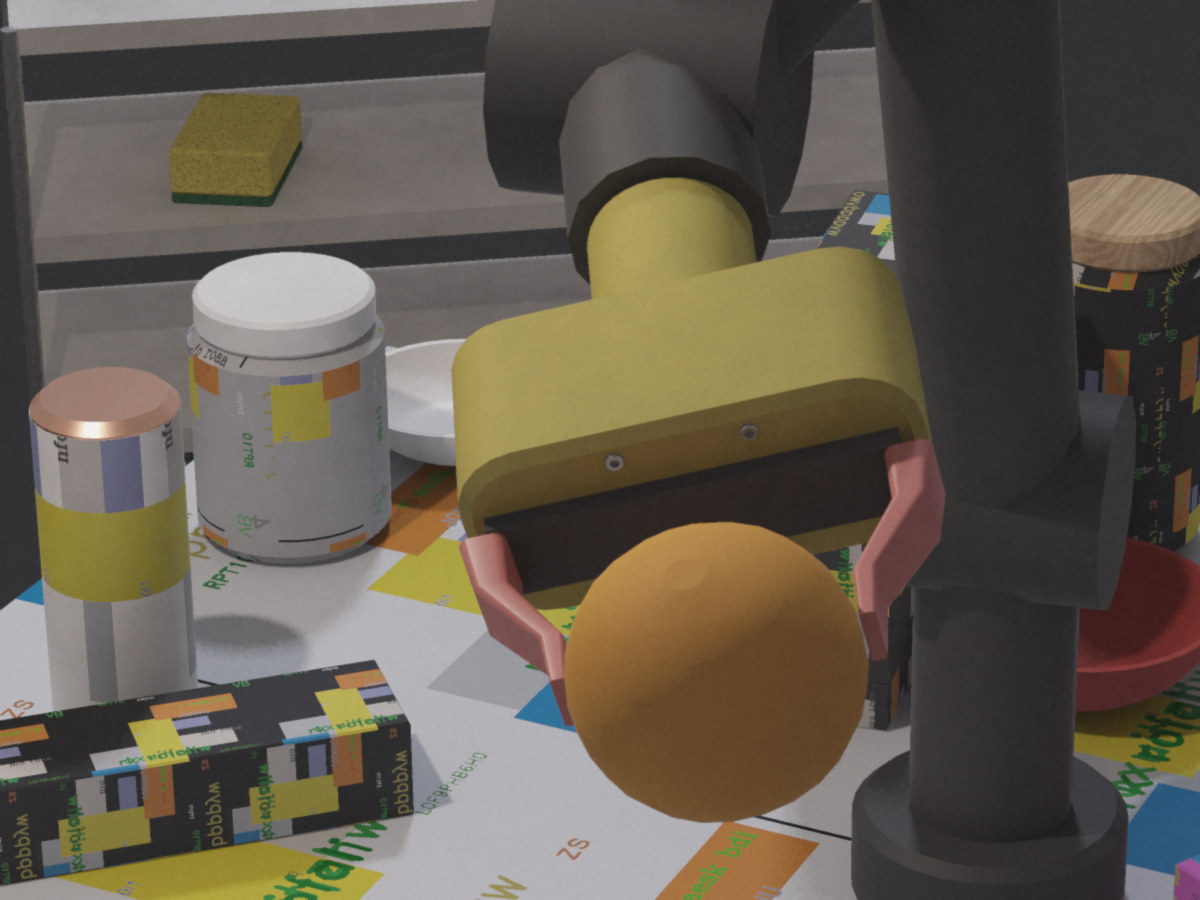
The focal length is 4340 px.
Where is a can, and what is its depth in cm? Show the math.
Position in the image: (113, 536)
Endpoints: (101, 367), (127, 698)
Size in the image = sqrt((127 - 101)^2 + (698 - 367)^2) = 332 px
Actual size ≈ 11.8 cm
Distance = focal length * actual size / size in the image = 4340 * 11.8 / 332 = 154.3 cm
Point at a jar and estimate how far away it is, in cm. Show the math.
Position in the image: (289, 408)
Endpoints: (281, 253), (297, 563)
Size in the image = sqrt((297 - 281)^2 + (563 - 253)^2) = 310 px
Actual size ≈ 12.2 cm
Distance = focal length * actual size / size in the image = 4340 * 12.2 / 310 = 170.8 cm
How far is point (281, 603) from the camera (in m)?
1.664
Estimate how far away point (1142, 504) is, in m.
1.665
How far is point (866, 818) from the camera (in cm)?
145.1
